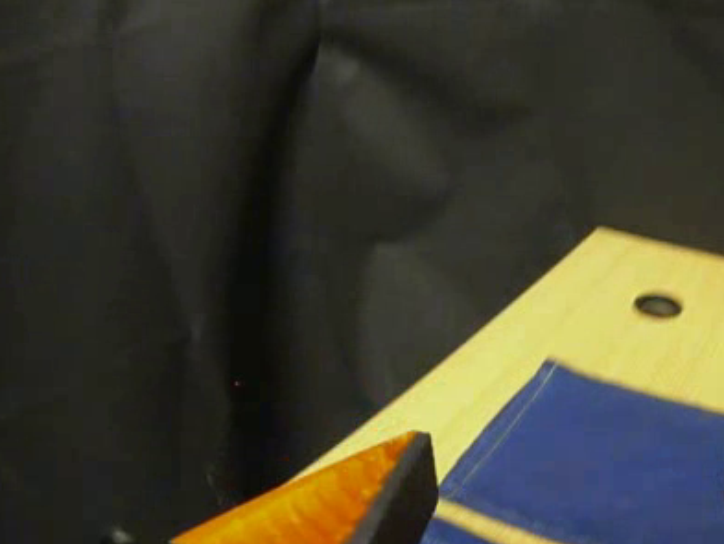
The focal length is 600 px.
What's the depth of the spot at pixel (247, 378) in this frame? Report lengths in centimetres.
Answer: 100.4 centimetres
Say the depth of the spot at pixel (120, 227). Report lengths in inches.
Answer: 30.4 inches
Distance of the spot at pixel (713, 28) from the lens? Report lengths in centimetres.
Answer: 51.9 centimetres
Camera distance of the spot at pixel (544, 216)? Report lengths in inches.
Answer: 33.2 inches
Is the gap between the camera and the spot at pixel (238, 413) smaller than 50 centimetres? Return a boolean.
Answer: false
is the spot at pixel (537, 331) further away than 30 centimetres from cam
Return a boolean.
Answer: true
